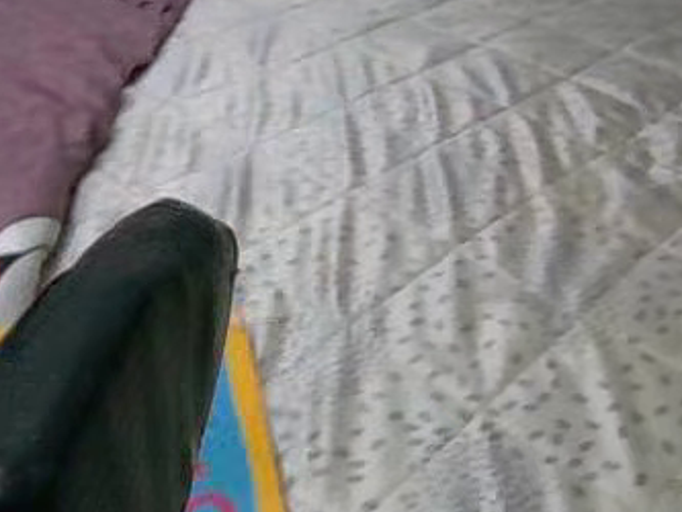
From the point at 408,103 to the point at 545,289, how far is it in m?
0.245

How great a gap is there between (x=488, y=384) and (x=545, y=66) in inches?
16.05

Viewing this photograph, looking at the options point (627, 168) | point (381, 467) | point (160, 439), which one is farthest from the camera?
point (627, 168)

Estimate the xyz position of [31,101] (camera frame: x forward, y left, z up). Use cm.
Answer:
(61.0, 21.6, 11.0)

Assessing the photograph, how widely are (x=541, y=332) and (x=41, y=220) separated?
297 millimetres

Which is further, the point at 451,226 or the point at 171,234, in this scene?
the point at 451,226

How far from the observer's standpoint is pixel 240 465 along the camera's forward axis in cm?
39.2

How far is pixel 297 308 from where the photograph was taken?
19.11 inches

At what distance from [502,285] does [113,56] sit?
1.262 feet

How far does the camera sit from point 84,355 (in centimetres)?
6.8

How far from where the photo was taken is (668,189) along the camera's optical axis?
0.589 meters

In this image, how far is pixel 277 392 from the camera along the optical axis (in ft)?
1.430

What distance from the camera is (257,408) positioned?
0.417 meters

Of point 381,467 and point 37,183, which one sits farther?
point 37,183

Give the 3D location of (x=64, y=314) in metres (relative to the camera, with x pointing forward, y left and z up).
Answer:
(0.071, 0.022, -0.005)

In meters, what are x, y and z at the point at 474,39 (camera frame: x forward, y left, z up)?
(0.790, -0.130, 0.211)

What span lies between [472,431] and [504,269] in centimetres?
13.2

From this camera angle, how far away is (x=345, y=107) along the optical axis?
0.675 metres

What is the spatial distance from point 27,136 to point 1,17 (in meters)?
0.219

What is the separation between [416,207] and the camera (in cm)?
56.4

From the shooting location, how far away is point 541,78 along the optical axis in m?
0.727

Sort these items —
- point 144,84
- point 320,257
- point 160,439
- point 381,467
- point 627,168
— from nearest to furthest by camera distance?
point 160,439 → point 381,467 → point 320,257 → point 627,168 → point 144,84

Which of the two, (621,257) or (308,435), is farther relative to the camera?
(621,257)
